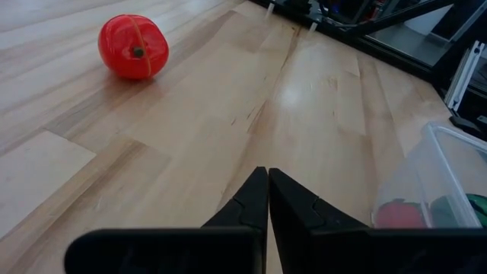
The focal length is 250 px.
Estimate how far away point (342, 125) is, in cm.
30.9
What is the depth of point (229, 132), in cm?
23.5
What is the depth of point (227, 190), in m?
0.188
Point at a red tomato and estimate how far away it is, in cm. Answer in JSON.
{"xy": [132, 44], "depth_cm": 21.1}
